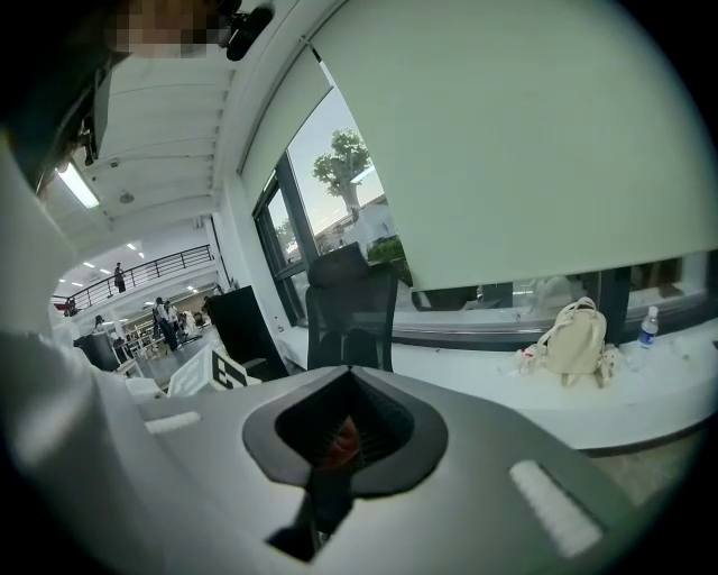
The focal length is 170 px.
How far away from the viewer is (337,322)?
2.521ft

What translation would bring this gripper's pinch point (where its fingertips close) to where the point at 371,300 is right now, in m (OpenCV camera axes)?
(0.072, 0.014, 0.581)

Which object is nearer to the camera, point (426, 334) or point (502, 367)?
point (502, 367)

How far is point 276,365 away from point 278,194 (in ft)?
5.258

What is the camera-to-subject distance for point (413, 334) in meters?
0.952

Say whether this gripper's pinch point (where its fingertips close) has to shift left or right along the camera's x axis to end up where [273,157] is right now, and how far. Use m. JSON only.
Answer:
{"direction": "left", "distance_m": 0.678}

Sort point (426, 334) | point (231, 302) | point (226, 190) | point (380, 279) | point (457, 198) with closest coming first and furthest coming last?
point (457, 198) < point (380, 279) < point (426, 334) < point (231, 302) < point (226, 190)

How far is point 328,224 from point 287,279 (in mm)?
1107

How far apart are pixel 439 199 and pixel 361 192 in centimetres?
43.1

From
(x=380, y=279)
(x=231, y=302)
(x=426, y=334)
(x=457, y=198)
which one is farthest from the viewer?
(x=231, y=302)

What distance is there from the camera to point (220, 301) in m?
1.163

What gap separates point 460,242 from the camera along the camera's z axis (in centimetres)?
52.6

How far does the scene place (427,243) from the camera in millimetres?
614

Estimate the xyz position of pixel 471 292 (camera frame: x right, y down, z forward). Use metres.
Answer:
(0.833, 0.062, 1.080)

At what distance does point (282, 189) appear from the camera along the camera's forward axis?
1.240 meters

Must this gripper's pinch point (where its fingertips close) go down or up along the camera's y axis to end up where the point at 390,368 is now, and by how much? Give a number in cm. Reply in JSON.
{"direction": "down", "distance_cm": 25.1}

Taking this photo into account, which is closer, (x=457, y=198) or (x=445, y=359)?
(x=457, y=198)

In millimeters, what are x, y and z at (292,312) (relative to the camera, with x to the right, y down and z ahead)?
(-817, 370, 2085)

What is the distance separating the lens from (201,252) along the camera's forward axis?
5.820 meters

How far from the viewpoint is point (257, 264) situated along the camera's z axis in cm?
188.7

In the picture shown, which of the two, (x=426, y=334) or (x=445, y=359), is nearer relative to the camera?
(x=445, y=359)

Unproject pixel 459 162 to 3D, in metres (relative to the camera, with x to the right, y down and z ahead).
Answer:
(0.338, -0.397, 0.432)

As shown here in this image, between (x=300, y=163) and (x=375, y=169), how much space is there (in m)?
0.721

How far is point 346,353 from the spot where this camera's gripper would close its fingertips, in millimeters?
633

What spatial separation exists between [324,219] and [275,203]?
0.799m

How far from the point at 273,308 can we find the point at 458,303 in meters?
1.966

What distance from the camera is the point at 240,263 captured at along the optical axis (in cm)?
198.5
